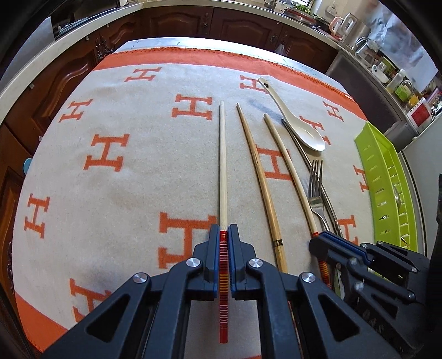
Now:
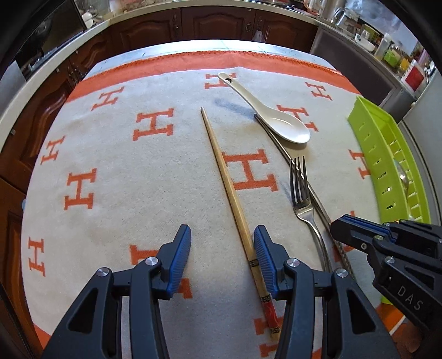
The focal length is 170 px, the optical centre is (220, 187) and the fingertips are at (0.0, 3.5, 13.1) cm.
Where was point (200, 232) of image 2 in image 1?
[233, 208]
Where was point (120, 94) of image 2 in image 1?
[157, 73]
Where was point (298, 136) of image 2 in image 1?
[316, 145]
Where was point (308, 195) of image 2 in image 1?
[320, 194]
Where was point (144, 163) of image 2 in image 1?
[183, 138]
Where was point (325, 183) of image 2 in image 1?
[333, 187]
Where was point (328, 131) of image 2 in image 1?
[339, 147]
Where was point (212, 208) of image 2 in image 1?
[245, 189]
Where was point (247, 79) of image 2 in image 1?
[277, 88]
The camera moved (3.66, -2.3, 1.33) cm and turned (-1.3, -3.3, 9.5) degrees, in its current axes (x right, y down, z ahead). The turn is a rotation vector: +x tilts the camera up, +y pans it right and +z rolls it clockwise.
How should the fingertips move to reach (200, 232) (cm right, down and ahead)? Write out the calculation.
Same point in image 1: (233, 208)
Lens distortion: small
With the camera's turn undone = (233, 208) rotated by (1.3, 3.3, -9.5) degrees = (246, 201)
Disparity in x = 246 − 200 = 46 px
Pixels from centre = 246 − 220 = 26 px
Depth = (focal length × move right − pixels from centre × move ahead) / disparity = (170 × 3.66 − 26 × 1.33) / 46 = (622.2 − 34.58) / 46 = 587.62 / 46 = 12.8 cm
Right of the camera = (x − centre x) × depth / focal length = (200 − 220) × 12.8 / 170 = -1.5 cm
Down from the camera = (y − centre y) × depth / focal length = (232 − 187) × 12.8 / 170 = 3.4 cm
Offset = (right, down, depth) − fingertips = (-1.5, 3.4, 12.8) − (0.0, 3.5, 13.1) = (-1.5, -0.1, -0.3) cm
Between the fingers? yes
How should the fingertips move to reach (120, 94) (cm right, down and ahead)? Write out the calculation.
Same point in image 1: (157, 73)
Lens distortion: too large to triangulate
Estimated depth ≈ 19.2 cm
Right of the camera ≈ -14.8 cm
Down from the camera ≈ -13.7 cm
Offset = (right, down, depth) − fingertips = (-14.8, -13.7, 19.2) − (0.0, 3.5, 13.1) = (-14.8, -17.2, 6.1) cm
Between the fingers? no
